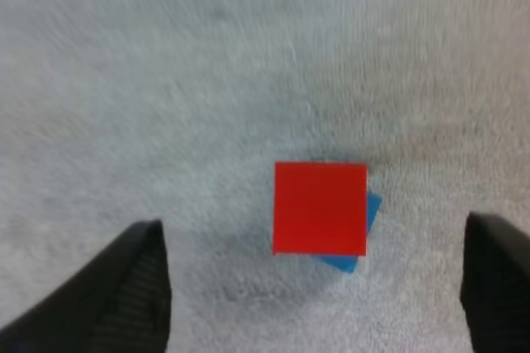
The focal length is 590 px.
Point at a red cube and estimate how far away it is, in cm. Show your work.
Position in the image: (320, 208)
Endpoints: (273, 207), (366, 210)
Apparent size = √((366 − 273)² + (210 − 207)²) = 93 px
Real size ≈ 3.9 cm
Depth = focal length × real size ÷ apparent size = 590 × 3.9 ÷ 93 = 24.7 cm
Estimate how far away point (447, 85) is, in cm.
32.5
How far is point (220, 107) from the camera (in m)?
0.333
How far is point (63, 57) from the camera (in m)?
0.342
